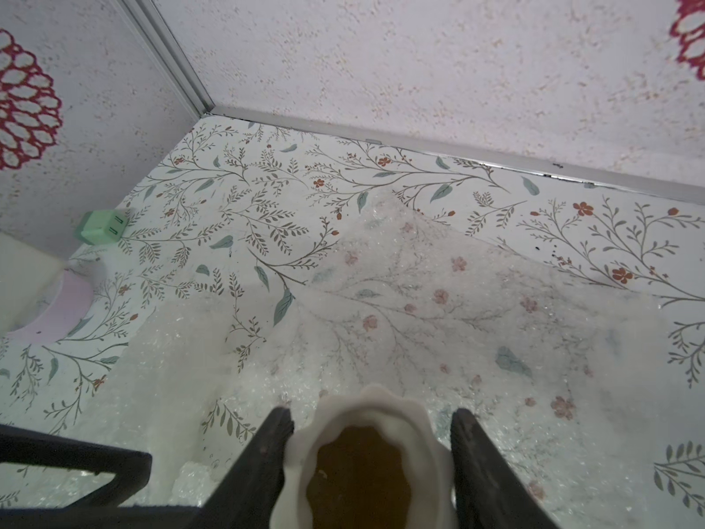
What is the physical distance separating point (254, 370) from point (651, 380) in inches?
13.50

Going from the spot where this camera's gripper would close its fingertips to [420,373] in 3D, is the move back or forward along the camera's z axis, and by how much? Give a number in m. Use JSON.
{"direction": "forward", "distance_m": 0.168}

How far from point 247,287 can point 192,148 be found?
0.299 metres

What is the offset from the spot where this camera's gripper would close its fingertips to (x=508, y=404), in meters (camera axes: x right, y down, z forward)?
(0.122, 0.058, 0.141)

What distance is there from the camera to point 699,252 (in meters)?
0.256

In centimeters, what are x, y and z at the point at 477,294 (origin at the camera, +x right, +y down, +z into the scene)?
(12.5, 2.7, 28.6)

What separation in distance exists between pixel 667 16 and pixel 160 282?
57.1 cm

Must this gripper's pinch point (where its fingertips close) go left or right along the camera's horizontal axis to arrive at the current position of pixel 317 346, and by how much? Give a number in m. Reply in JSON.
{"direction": "left", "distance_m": 0.040}

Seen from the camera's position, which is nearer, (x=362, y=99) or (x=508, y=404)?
(x=508, y=404)

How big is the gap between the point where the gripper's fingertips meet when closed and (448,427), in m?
0.178

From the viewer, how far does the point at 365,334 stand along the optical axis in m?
0.292

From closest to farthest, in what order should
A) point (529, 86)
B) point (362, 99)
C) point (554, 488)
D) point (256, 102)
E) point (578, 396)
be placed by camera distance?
point (554, 488)
point (578, 396)
point (529, 86)
point (362, 99)
point (256, 102)

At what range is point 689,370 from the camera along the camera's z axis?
218 millimetres

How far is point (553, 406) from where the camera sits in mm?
228

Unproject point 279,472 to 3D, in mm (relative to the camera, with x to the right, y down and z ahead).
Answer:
(-20, 53, 84)

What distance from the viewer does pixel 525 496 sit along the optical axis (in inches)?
2.39

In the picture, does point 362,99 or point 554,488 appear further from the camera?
point 362,99

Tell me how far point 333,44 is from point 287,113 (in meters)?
0.164

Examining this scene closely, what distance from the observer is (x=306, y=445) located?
0.087 m

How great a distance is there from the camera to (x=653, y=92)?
272 mm

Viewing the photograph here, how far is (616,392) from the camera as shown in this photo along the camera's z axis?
8.79 inches

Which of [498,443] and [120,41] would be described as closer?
[498,443]

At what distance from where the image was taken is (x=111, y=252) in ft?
1.403

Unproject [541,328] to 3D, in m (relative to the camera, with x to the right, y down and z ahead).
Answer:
(0.172, 0.053, 0.258)

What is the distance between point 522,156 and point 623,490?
1.100 ft

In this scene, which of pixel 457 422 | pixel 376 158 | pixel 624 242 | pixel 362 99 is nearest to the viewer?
pixel 457 422

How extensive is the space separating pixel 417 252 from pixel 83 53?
1.795ft
